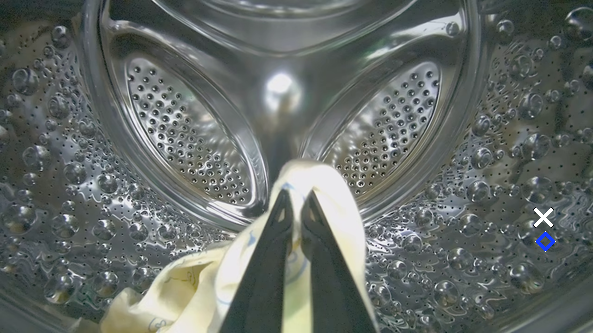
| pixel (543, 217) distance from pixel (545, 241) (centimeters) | 2.0 |
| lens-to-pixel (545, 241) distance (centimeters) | 18.0 |
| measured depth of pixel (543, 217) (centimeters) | 18.5 |
